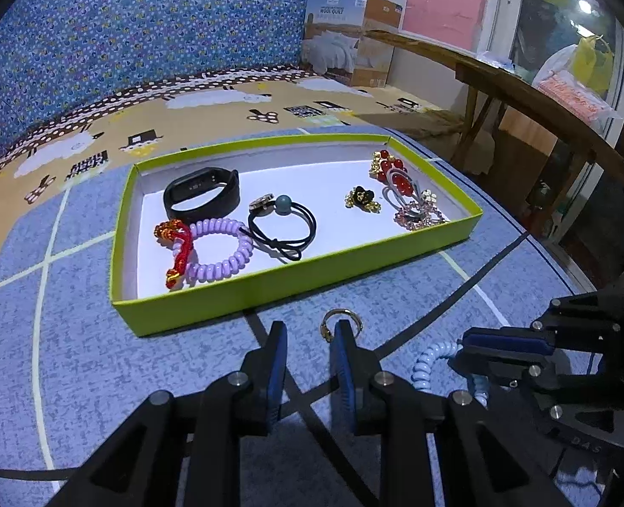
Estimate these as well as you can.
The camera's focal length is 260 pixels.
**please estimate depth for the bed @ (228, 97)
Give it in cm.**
70.5 cm

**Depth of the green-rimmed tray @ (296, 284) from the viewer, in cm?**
13.8 cm

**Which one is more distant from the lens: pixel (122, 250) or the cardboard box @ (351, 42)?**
The cardboard box @ (351, 42)

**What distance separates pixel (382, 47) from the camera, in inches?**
37.2 in

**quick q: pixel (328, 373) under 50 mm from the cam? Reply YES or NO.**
NO

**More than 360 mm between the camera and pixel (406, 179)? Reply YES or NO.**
NO

